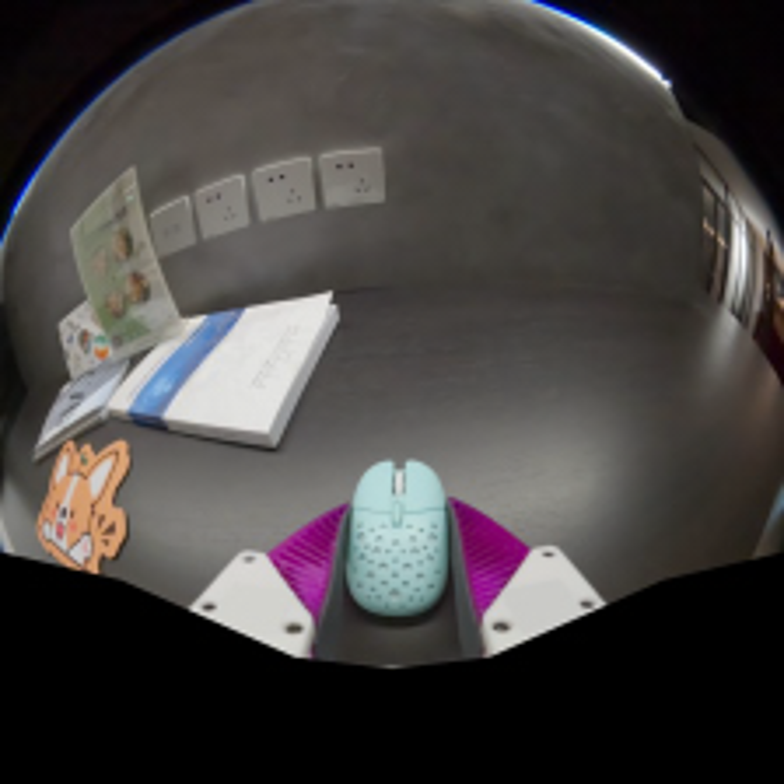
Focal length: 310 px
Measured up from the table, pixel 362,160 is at 21.4 centimeters.
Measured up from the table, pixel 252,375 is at 2.4 centimeters.
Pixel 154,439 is 0.0 centimeters above the table.
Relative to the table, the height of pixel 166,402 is 2.4 centimeters.
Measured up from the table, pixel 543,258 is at 4.9 centimeters.
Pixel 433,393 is 0.0 centimeters above the table.
